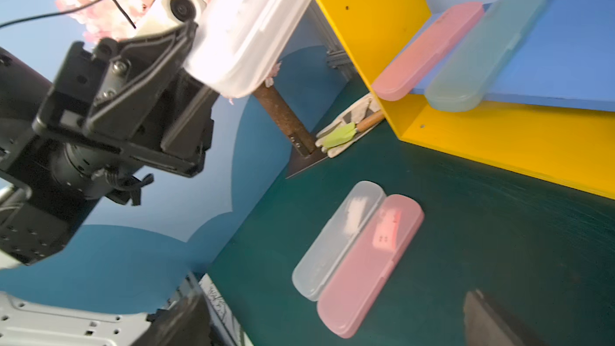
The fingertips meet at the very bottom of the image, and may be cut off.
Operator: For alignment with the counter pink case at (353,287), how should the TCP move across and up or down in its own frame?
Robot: 2.9 cm right, 28.4 cm down
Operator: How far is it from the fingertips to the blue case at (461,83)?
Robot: 34.1 cm
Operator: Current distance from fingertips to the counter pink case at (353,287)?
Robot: 37.4 cm
